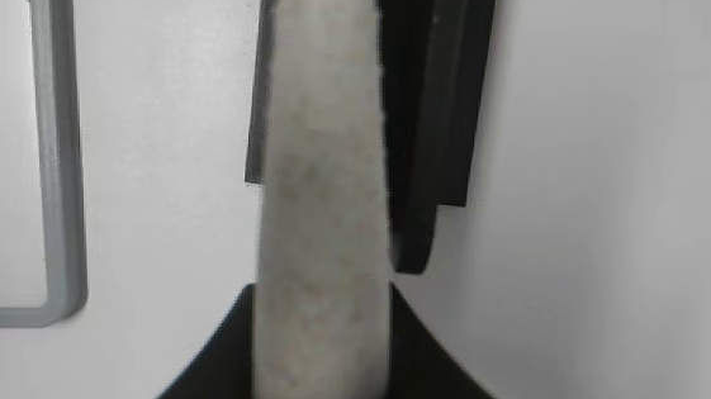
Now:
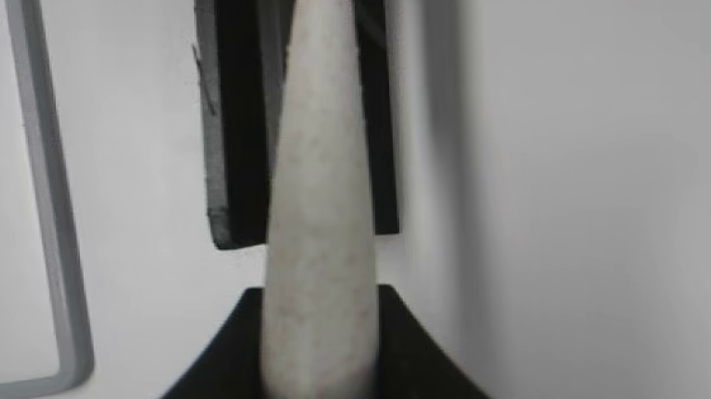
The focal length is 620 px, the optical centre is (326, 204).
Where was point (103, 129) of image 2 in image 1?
[127, 24]
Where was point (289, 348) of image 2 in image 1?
moved
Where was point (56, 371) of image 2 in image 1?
[42, 302]
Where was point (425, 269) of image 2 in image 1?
[483, 255]
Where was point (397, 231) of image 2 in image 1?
[461, 208]
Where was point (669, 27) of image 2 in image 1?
out of view
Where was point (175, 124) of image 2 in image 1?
[218, 34]
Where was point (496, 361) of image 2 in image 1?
[539, 366]
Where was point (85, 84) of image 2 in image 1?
out of view
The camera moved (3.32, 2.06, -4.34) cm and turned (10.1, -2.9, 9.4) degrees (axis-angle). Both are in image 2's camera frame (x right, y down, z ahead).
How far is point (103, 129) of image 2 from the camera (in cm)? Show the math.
In image 1: (127, 24)
Lens distortion: small
Without the rotation = (127, 24) rotated by (-10.1, 2.9, -9.4) degrees = (150, 170)
Shift in x = 150 − 103 = 47 px
Pixels from centre = 150 − 326 = -176 px
Depth = (focal length × move right − pixels from centre × move ahead) ÷ shift = (620 × 3.32 − (-176) × (-4.34)) ÷ 47 = (2058.4 − 763.84) ÷ 47 = 1294.56 ÷ 47 = 27.5 cm
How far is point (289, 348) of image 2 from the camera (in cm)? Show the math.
In image 1: it moved, so can't triangulate
Depth by eye ≈ 8.8 cm
